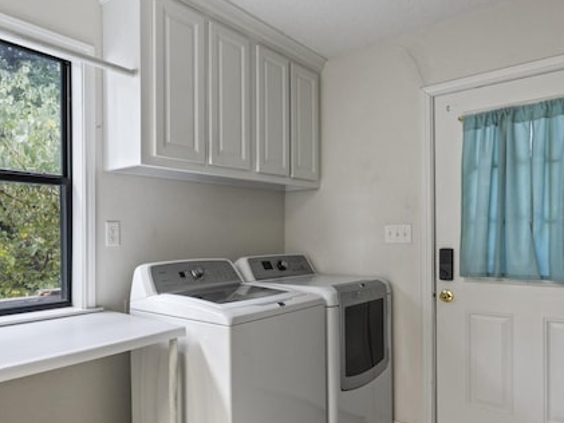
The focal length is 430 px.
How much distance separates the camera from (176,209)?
2424 mm

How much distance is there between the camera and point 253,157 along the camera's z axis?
2.50 metres

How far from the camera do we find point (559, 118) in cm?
232

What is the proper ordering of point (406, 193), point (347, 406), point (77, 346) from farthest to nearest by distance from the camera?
1. point (406, 193)
2. point (347, 406)
3. point (77, 346)

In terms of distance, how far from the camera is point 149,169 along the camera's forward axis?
2.07 meters

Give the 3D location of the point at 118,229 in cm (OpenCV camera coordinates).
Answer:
(-83, 9, 211)

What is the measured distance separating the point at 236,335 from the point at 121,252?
856 mm

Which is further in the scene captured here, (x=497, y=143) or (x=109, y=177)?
(x=497, y=143)

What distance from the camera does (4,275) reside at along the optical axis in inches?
69.9

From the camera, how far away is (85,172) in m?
1.98

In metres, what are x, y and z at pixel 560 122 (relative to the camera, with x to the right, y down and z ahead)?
(1.34, -0.43, 2.31)

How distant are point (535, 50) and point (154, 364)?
244 centimetres

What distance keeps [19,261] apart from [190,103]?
3.58 ft

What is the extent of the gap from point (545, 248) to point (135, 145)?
6.76ft

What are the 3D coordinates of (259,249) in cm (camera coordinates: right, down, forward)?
(-17, 27, 301)

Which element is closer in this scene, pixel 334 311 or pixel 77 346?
pixel 77 346

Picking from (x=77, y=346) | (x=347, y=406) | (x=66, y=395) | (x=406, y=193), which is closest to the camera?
(x=77, y=346)

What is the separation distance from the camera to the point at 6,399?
162 cm

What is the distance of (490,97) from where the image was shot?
2.53 m

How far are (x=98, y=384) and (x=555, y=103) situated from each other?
2.63 m

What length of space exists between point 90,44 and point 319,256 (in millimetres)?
1924

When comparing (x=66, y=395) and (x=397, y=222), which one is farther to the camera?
(x=397, y=222)

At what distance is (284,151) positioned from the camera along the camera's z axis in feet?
8.98
